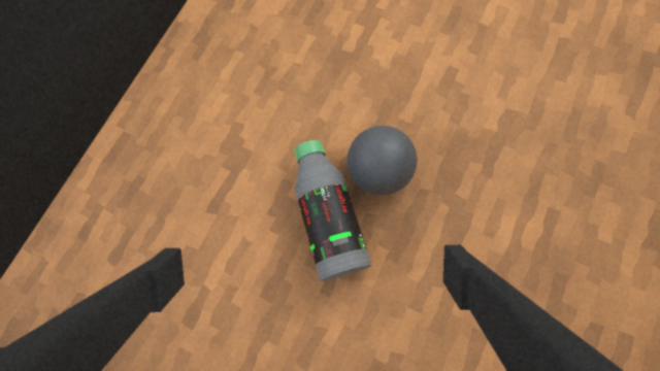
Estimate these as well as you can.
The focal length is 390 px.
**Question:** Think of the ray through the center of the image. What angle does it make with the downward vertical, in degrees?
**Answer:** 18

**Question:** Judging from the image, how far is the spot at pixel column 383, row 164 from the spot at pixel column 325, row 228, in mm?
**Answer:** 78

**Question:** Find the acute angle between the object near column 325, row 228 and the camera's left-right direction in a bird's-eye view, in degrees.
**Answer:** 74

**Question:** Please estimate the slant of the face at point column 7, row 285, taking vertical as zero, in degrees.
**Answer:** 90

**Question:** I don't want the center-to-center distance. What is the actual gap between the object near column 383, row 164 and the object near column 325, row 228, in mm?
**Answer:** 7

